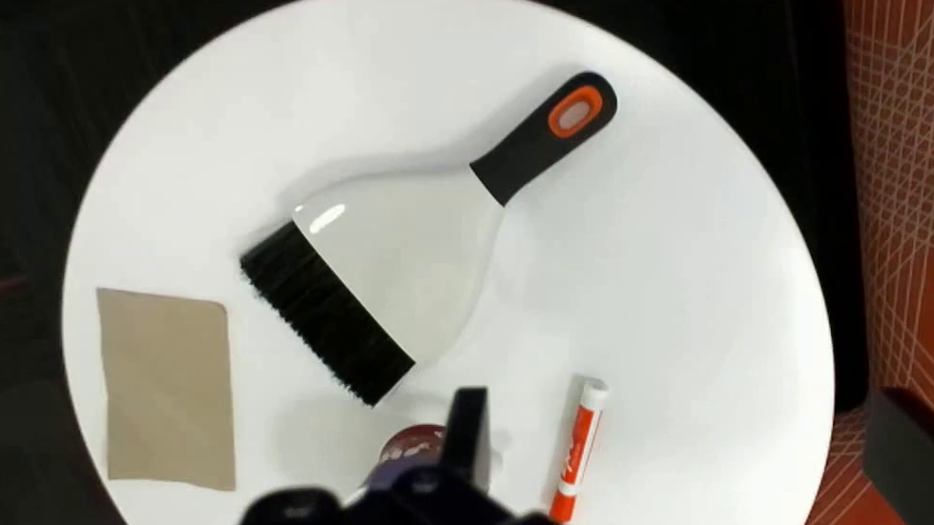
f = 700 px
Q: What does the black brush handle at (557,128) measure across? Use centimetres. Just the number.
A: 3.4
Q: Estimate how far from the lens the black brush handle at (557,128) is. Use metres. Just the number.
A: 0.442
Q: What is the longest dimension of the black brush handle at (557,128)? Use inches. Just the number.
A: 4.0
